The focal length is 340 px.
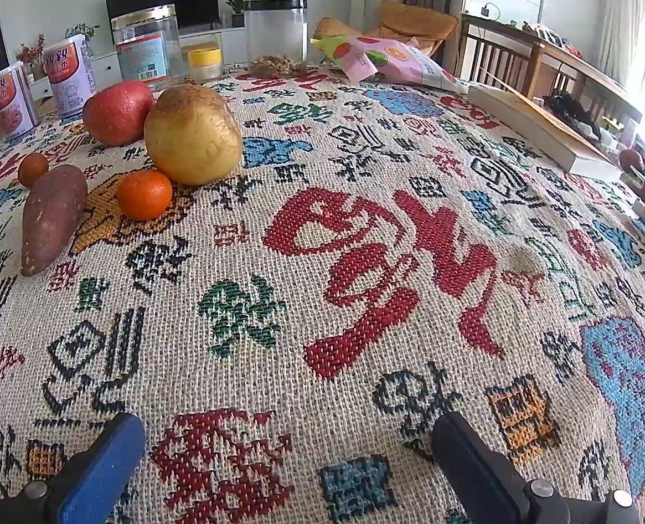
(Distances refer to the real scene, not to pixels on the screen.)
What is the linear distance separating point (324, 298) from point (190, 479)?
8.9cm

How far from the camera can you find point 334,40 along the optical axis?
414 mm

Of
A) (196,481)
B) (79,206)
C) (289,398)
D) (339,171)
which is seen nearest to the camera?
(196,481)

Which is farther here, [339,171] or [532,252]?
[339,171]

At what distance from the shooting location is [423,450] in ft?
0.330

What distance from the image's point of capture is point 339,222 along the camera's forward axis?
0.183 metres

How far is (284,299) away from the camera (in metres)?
0.143

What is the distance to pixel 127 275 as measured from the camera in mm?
147

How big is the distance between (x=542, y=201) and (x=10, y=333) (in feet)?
1.182

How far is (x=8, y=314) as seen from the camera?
4.83 inches

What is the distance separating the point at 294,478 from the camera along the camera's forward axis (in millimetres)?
91

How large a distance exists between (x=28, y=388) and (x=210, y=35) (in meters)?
2.783

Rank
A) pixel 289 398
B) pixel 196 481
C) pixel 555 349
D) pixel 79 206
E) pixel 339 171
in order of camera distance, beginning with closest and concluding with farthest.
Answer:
pixel 196 481, pixel 289 398, pixel 555 349, pixel 79 206, pixel 339 171

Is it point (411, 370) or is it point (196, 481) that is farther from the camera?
point (411, 370)

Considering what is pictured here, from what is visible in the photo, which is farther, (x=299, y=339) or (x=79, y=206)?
(x=79, y=206)

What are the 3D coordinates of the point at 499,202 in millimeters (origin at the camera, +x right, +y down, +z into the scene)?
(127, -47, 221)

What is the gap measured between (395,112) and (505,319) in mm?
252

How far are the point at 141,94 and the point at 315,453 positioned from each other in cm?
29.9

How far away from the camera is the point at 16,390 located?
0.095 m

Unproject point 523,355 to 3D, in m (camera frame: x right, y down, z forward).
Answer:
(0.091, 0.038, 0.130)

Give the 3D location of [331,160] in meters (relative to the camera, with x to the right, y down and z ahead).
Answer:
(0.007, -0.068, 0.223)

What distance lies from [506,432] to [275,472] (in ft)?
0.286

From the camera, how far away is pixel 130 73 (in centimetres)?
35.9
